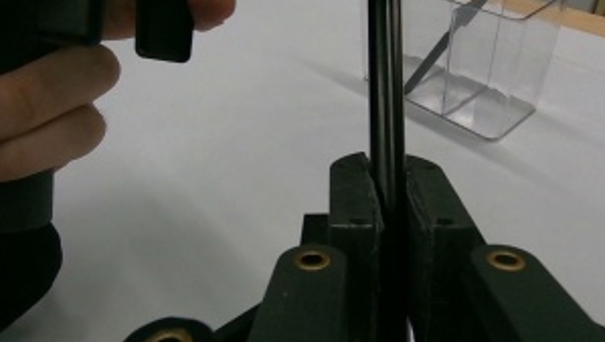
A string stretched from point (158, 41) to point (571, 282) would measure 21.2 cm.
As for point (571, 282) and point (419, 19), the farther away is point (419, 19).
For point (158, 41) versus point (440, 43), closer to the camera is point (158, 41).
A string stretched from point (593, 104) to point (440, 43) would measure 13.2 cm.
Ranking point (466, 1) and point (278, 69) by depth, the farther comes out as point (278, 69).
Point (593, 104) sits 30.1 cm from the camera.
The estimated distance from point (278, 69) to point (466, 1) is 16.5 cm.
